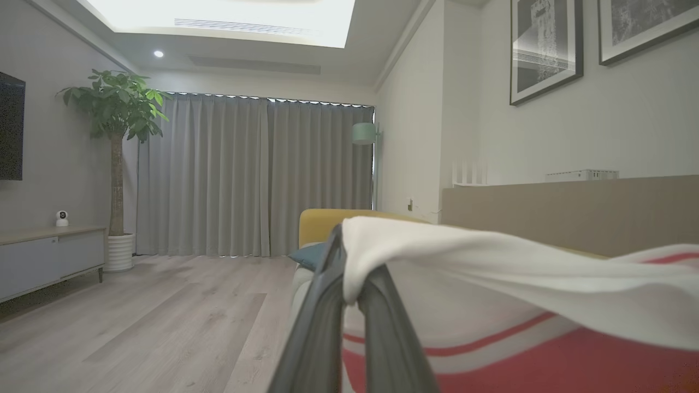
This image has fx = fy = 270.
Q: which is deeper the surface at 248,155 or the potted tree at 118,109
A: The surface at 248,155.
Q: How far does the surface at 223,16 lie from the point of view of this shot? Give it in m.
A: The camera is 2.255 metres from the surface at 223,16.
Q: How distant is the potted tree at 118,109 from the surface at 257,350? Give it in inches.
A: Somewhere around 104.1 inches.
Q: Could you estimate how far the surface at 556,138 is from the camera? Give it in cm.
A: Around 121.9 centimetres.
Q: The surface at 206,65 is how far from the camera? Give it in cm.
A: Somewhere near 322.5 centimetres.
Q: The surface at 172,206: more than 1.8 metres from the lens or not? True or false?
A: true
